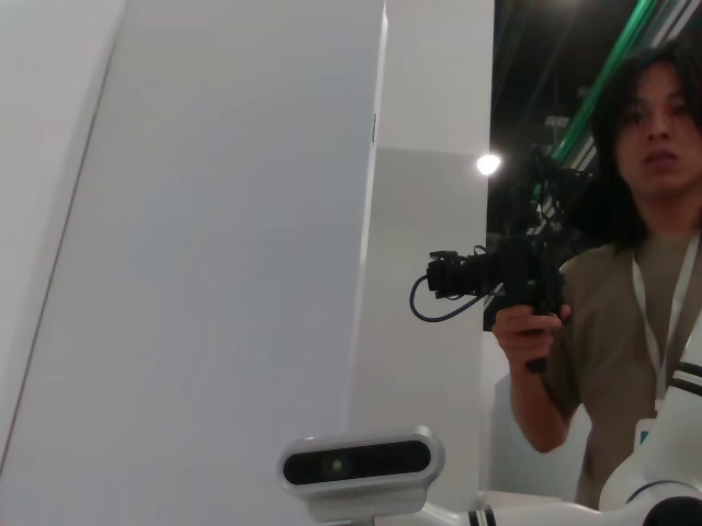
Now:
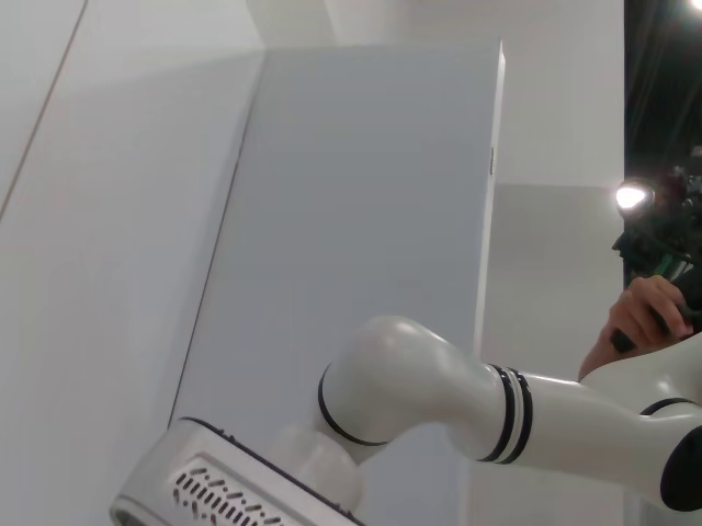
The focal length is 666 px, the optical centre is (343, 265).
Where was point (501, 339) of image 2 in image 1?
[372, 302]
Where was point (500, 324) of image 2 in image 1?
[371, 288]
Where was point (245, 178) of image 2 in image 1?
[104, 131]
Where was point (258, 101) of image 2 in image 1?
[119, 44]
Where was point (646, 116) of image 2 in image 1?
[507, 85]
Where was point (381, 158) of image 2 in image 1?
[258, 118]
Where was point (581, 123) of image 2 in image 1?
[452, 90]
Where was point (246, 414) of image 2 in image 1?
[107, 395]
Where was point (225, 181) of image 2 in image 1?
[81, 134]
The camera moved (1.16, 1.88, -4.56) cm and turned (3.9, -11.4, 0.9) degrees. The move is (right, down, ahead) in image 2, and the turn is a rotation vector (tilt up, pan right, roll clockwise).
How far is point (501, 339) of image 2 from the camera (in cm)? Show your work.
Same point in image 1: (372, 302)
Lens distortion: small
Corrected for the turn = (372, 302) rotated by (-3.9, 11.4, -0.9) degrees = (509, 348)
Disparity in y = 348 - 339 = 9 px, too small to triangulate
Depth by eye: about 175.5 cm
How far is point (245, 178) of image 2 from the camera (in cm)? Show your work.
Same point in image 1: (104, 131)
Lens distortion: small
Corrected for the turn = (104, 131) rotated by (-3.9, 11.4, -0.9) degrees = (246, 186)
Disparity in y = 186 - 178 = 8 px, too small to triangulate
Depth by eye: about 106.4 cm
